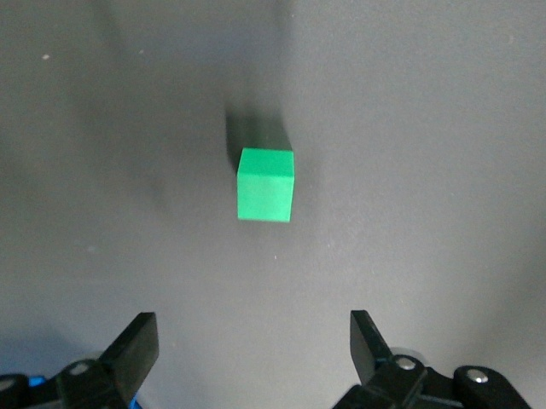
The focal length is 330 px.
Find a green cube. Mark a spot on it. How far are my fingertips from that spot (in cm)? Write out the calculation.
Where the fingertips would meet: at (254, 333), depth ≈ 16.4 cm
Green cube: at (266, 169), depth ≈ 20.5 cm
Forward = object depth - fingertip depth = 20.5 - 16.4 = 4.1 cm
Right of the fingertips ≈ 0.5 cm
Down from the fingertips ≈ -8.6 cm
Straight-line distance = sqrt(forward^2 + right^2 + down^2) = sqrt(4.1^2 + 0.5^2 + (-8.6)^2) = 9.5 cm
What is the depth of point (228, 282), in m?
0.309
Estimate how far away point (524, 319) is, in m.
0.331
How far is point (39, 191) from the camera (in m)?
0.250
